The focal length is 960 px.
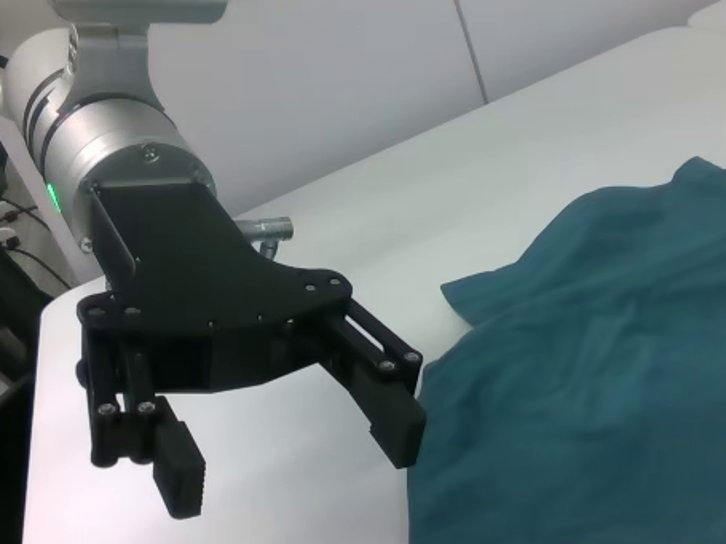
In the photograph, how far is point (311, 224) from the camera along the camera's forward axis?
75.0 cm

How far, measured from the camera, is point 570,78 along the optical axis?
2.751ft

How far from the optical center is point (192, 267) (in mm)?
309

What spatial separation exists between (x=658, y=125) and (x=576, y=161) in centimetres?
6.3

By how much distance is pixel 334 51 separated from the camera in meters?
0.862

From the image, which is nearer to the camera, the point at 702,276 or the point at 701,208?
the point at 702,276

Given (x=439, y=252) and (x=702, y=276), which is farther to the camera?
(x=439, y=252)

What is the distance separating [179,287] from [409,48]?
24.48 inches

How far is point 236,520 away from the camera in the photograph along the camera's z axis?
0.443m

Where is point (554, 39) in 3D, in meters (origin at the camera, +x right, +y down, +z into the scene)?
(0.178, -0.216, 0.900)

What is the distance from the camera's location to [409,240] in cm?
65.9

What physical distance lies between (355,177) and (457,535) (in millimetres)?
477

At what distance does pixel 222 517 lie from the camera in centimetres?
45.0

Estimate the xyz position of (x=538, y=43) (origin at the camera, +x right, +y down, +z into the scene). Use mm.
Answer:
(163, -211, 899)

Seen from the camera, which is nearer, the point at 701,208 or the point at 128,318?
the point at 128,318

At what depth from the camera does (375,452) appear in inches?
17.79

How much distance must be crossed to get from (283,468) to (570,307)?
0.164 m

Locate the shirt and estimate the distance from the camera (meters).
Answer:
(653, 423), 0.396 meters
